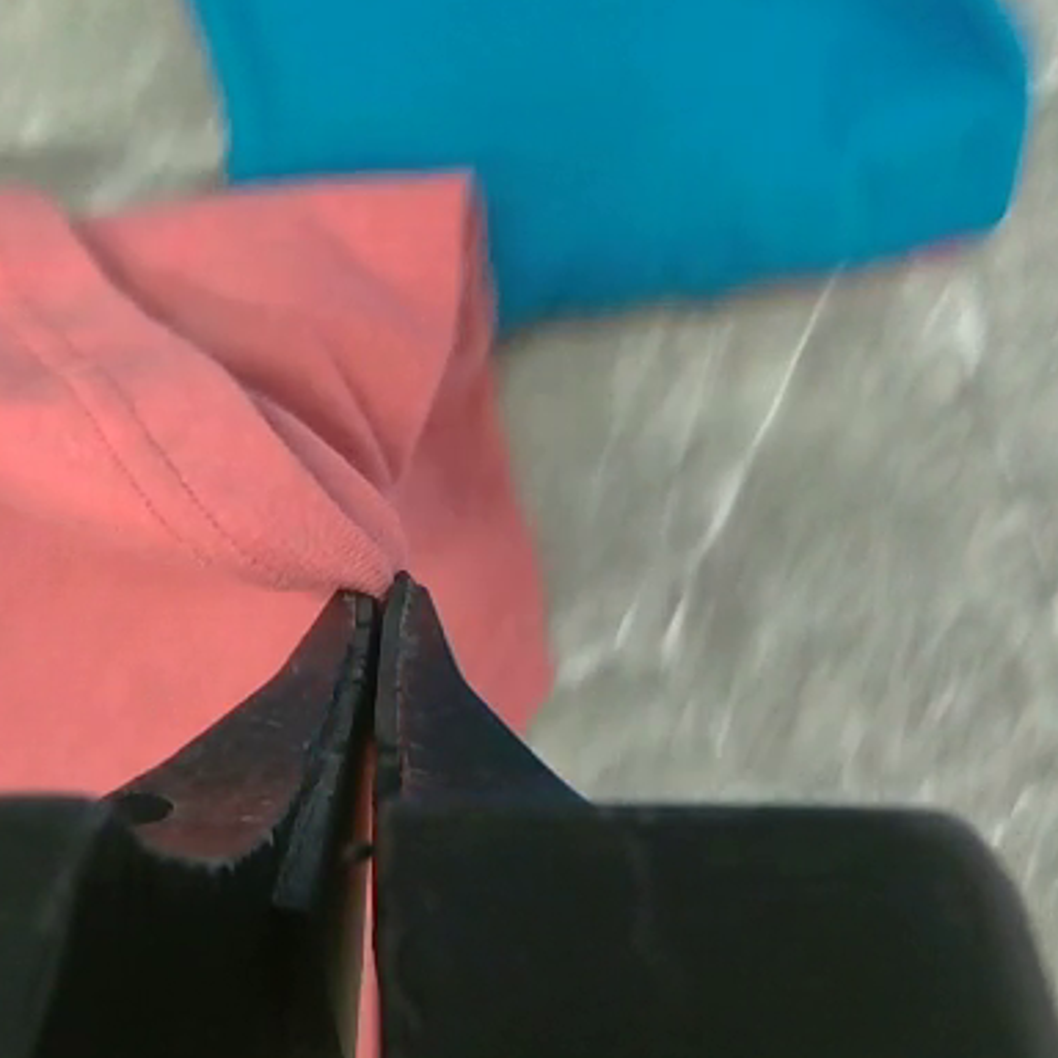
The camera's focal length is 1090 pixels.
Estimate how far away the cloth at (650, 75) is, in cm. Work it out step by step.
Real size: about 20.8 cm
Edges: (219, 75), (1026, 75)
Size in the image = 1026 - 219 = 807 px
Depth = focal length * real size / size in the image = 1090 * 20.8 / 807 = 28.1 cm
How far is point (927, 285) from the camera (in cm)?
35.0
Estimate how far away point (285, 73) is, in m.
0.253
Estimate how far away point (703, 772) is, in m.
0.326
